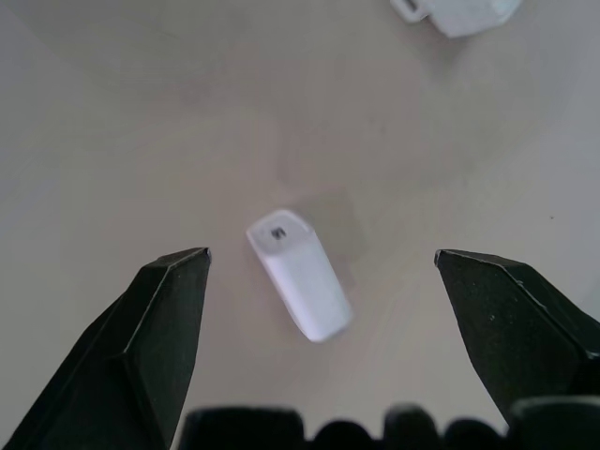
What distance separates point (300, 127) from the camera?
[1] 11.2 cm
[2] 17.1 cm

2

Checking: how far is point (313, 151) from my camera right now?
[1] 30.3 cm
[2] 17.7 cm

2

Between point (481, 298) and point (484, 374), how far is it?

1.7 cm

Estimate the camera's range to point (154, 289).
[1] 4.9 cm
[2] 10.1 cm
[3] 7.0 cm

3

